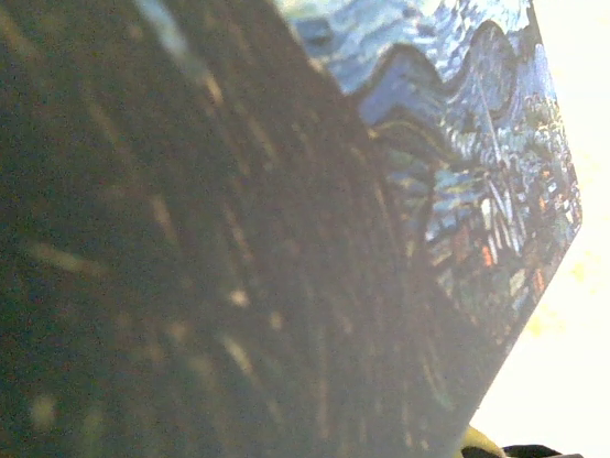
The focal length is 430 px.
Operator: What's the range from the camera to pixel (x=587, y=337)? No need to be exact.
Robot: It's 56 centimetres away.
Operator: How far from the camera would you say pixel (x=570, y=290) is? No need to be exact.
Robot: Pixel (x=570, y=290) sits about 58 centimetres away.
Operator: I'd like the distance from the camera to pixel (x=592, y=426). No need to be exact.
Robot: The camera is 55 centimetres from pixel (x=592, y=426).
Operator: How far back from the lens is pixel (x=511, y=371)? No need to be exact.
Robot: It's about 58 centimetres away.
Operator: Estimate how far pixel (x=511, y=371) lies from pixel (x=592, y=426) in the physical scene. No need to be exact.
Robot: Best guess: 12 centimetres.
Operator: distance camera pixel (x=597, y=358)
No need to be exact.
Robot: Maybe 56 centimetres.
Operator: Give me the depth of pixel (x=562, y=306). No need to be exact.
Robot: Roughly 58 centimetres.
